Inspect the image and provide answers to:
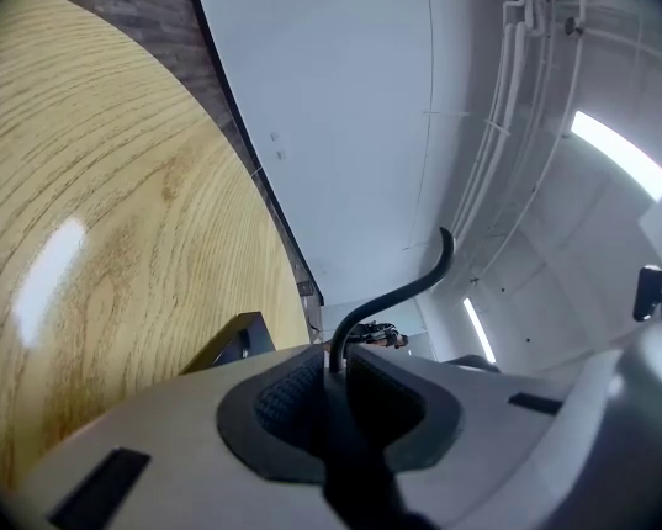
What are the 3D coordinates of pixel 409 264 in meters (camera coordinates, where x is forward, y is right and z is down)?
(4.211, 1.872, 0.000)

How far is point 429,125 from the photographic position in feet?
6.114

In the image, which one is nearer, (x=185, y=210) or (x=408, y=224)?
(x=185, y=210)

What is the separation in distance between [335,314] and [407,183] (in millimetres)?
3447

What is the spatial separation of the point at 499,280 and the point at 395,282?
2486 millimetres

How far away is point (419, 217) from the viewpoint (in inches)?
122.78

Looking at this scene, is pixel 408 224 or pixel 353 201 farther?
pixel 408 224

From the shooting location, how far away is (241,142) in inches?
71.70

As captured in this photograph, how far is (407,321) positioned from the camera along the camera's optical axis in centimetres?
431.2

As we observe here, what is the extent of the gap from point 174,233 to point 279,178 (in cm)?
258.2

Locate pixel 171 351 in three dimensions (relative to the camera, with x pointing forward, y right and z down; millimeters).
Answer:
(95, -104, 59)

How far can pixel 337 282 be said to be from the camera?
4457 millimetres

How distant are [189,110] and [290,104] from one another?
2.250 meters

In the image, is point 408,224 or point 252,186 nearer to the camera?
point 252,186

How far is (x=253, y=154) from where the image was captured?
2026 mm

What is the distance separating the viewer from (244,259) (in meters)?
0.218

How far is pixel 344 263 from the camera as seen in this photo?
12.817 ft
